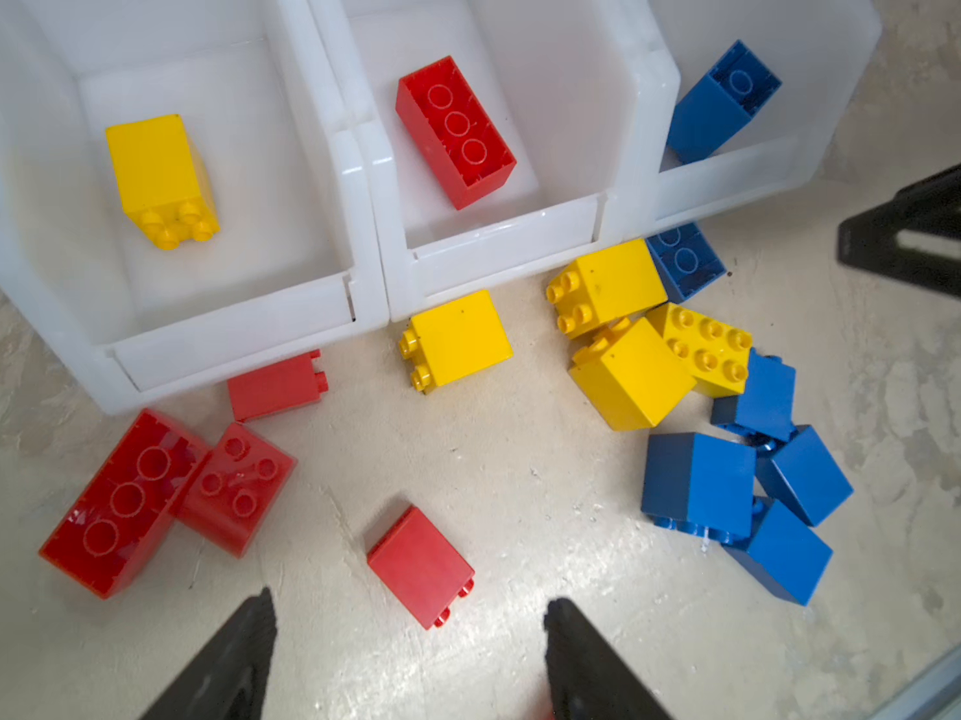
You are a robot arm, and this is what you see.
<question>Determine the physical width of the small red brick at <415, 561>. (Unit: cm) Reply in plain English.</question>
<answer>Just about 4.0 centimetres.</answer>
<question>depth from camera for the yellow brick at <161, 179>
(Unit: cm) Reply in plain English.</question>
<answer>It's about 18.3 centimetres away.</answer>
